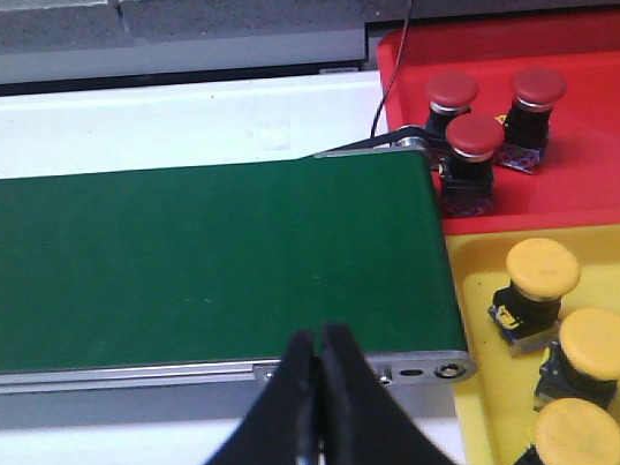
Input: what's the real distance pixel (146, 214) to pixel (372, 210)
Output: 0.145 m
Input: What depth does the camera see pixel (600, 455) at?
Output: 0.247 m
Input: Does pixel (203, 437) appear closer to the camera than pixel (103, 164) in this picture?
Output: yes
Input: What's the camera's distance to pixel (372, 210)?
Output: 0.354 m
